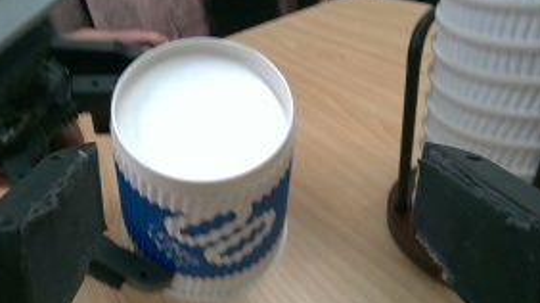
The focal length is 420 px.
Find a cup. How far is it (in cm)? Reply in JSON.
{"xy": [203, 127], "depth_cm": 13.5}
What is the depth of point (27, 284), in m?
0.06
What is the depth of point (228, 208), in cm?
13.2
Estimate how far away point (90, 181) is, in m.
0.09
